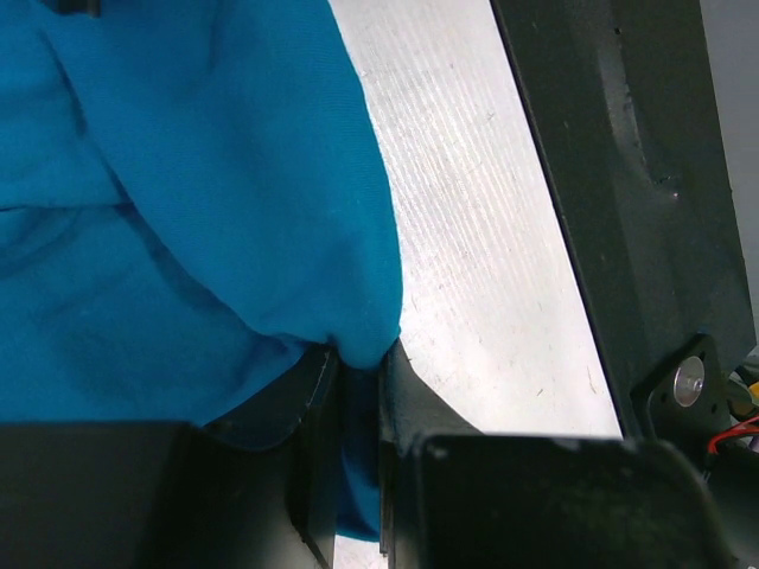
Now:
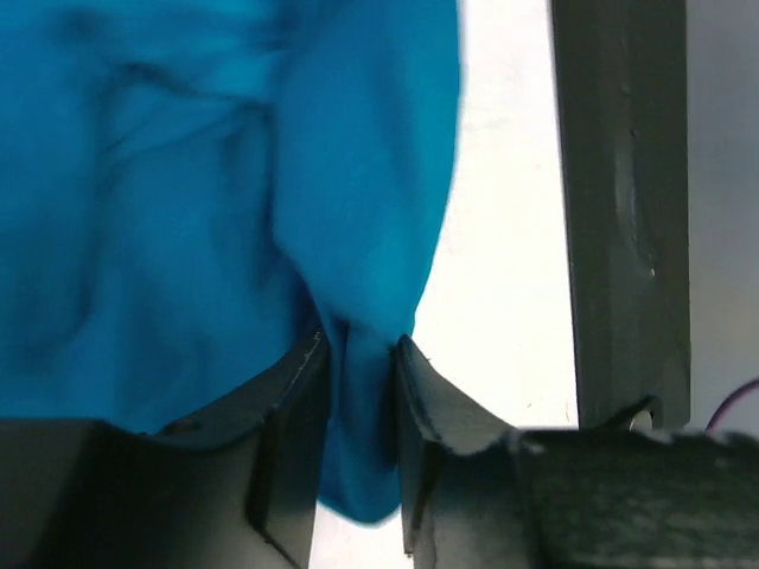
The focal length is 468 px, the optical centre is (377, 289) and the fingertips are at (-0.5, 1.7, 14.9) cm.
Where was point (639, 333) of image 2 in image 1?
[672, 269]
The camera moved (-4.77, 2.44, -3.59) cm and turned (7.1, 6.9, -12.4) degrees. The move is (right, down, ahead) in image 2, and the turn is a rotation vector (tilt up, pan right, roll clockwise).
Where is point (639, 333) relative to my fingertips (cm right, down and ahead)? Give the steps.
In image 1: (672, 269)
Lens distortion: small
With the camera's turn undone = (672, 269) rotated by (-7.1, -6.9, 12.4) degrees = (593, 381)
Shift in y = 381 - 333 = 48 px
Pixels from centre = 381 - 289 = 92 px
Depth = (focal length * move down - pixels from centre * move ahead) / shift = (468 * 2.44 - 92 * (-3.59)) / 48 = (1141.92 - (-330.28)) / 48 = 1472.2 / 48 = 30.7 cm
Right of the camera: about 17.5 cm
Down from the camera: about 2.9 cm
From the fingertips = (right, down, depth) - fingertips = (17.5, 2.9, 30.7) - (-0.5, 1.7, 14.9) = (18.0, 1.2, 15.8) cm
Would the fingertips close on that exact spot? no
